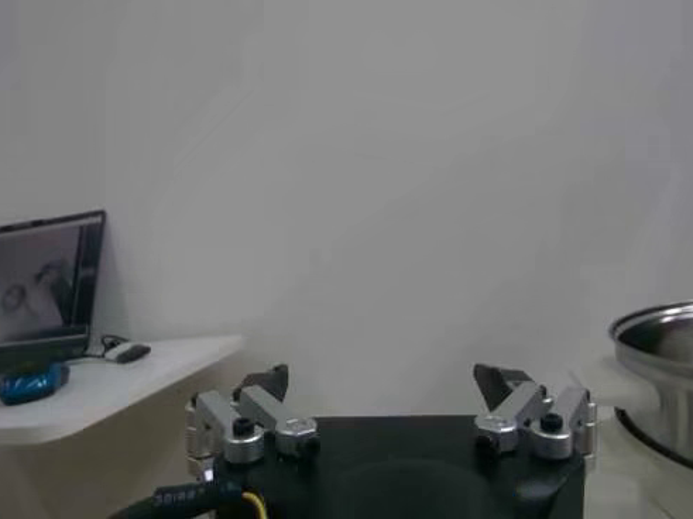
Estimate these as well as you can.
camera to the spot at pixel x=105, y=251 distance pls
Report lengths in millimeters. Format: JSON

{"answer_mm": 800}

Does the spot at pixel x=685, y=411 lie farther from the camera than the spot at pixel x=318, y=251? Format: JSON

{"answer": false}

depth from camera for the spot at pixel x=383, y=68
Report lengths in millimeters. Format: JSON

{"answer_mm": 683}

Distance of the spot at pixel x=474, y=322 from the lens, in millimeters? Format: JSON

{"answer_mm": 666}

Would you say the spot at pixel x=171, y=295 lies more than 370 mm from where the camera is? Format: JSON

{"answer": true}

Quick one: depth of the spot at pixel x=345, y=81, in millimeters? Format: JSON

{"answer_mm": 697}

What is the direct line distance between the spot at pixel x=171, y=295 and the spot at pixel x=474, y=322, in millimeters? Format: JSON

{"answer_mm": 489}

